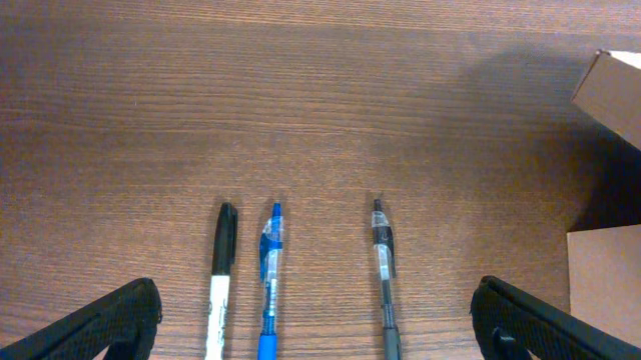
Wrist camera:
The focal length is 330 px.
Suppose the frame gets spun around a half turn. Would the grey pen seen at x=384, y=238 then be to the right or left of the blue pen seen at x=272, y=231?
Left

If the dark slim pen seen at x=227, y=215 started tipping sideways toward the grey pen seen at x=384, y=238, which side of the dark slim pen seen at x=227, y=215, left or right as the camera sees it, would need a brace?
Right

